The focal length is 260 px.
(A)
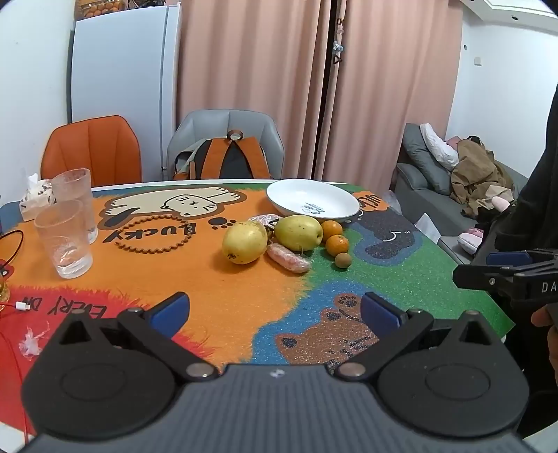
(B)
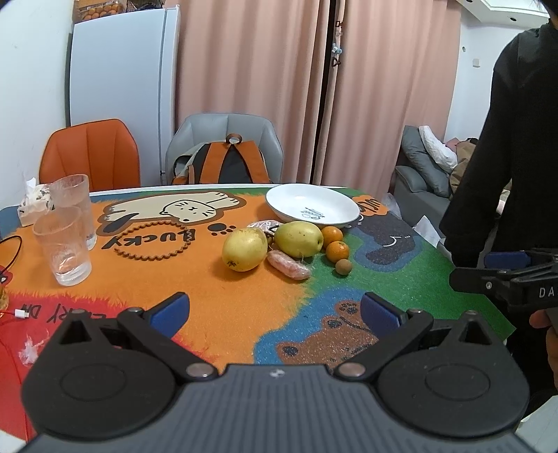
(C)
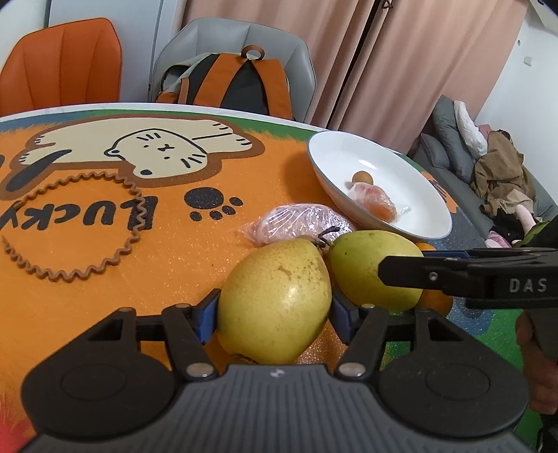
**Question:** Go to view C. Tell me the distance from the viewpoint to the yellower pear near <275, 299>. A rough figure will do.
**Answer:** 0.1 m.

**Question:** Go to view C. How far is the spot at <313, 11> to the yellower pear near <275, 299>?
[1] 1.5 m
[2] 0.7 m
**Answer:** 1

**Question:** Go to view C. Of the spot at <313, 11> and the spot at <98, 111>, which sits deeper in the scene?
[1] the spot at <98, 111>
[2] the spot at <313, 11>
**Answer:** 2

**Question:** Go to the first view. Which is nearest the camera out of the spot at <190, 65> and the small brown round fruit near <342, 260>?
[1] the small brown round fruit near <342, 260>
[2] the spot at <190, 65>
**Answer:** 1

